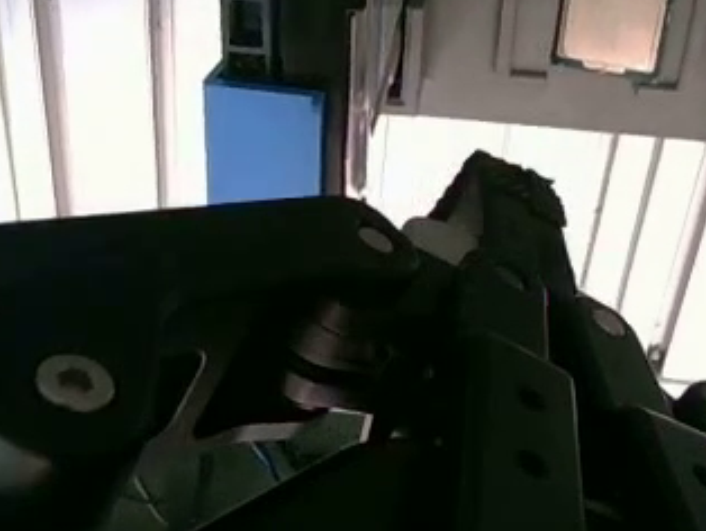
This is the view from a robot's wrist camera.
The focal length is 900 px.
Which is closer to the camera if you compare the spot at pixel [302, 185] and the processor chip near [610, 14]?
the spot at pixel [302, 185]

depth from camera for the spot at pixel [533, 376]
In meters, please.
~0.095 m

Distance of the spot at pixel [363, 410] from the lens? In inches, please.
~4.4 in

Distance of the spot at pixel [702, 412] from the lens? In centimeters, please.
~11.2 cm

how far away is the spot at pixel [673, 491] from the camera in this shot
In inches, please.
~3.4 in

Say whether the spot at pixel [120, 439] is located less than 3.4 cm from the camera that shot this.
no

